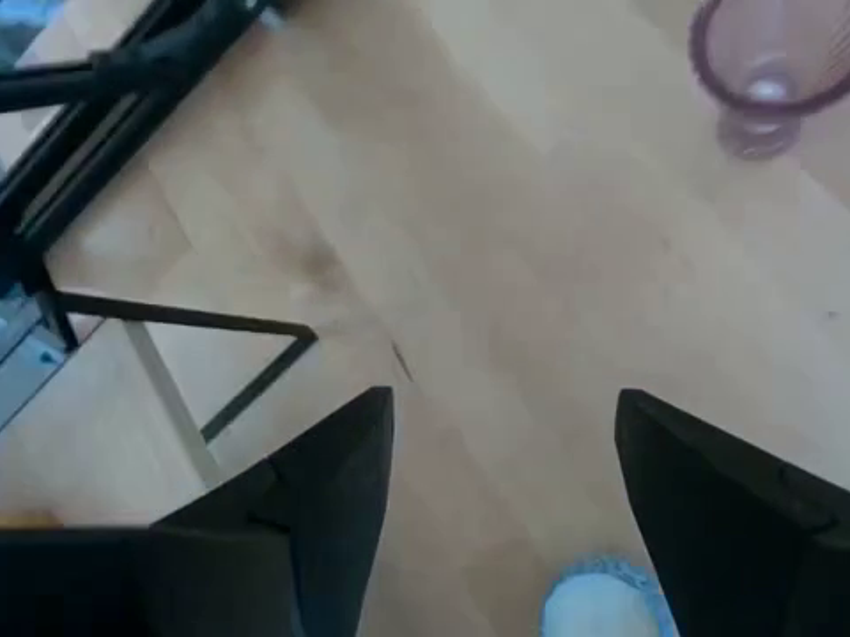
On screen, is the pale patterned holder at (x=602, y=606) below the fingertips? yes
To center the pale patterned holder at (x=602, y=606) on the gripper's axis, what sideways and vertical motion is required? right: 58 millimeters; down: 169 millimeters
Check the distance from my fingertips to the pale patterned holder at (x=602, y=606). 210 millimeters
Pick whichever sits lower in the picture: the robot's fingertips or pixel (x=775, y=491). pixel (x=775, y=491)
